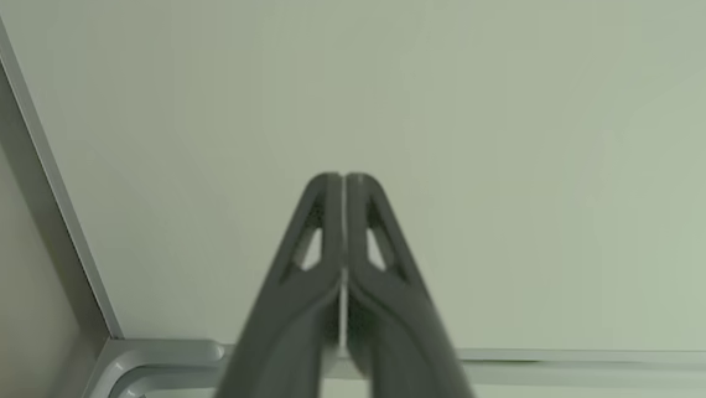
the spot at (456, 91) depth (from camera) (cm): 64.7
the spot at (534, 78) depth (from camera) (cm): 63.1
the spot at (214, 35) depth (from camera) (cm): 62.1
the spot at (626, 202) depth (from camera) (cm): 71.7
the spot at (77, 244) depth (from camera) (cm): 80.6
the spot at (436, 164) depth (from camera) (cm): 70.4
